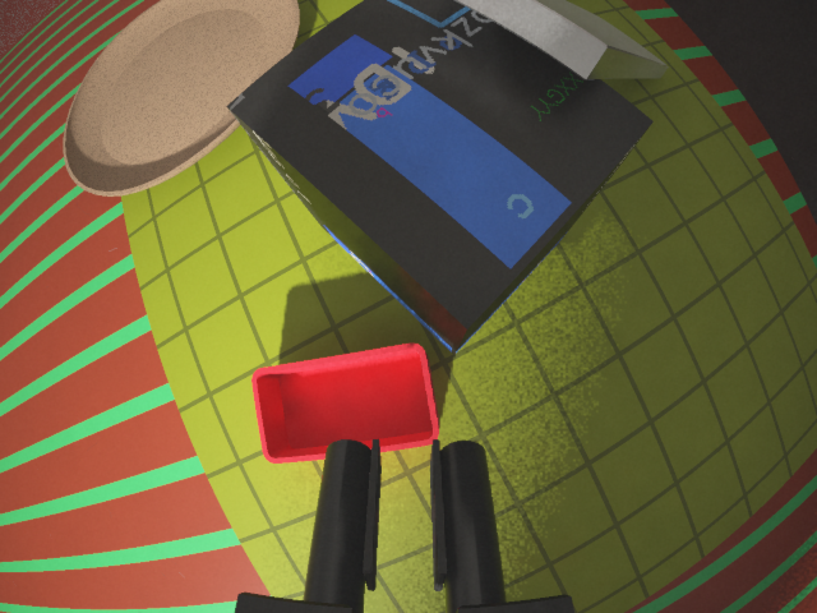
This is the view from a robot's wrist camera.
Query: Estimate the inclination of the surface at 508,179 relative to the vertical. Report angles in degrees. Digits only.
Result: 90
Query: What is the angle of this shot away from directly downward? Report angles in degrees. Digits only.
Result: 11
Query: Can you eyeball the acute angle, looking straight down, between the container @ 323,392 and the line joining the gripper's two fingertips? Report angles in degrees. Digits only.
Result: 10
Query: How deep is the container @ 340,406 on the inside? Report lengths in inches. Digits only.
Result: 0.9
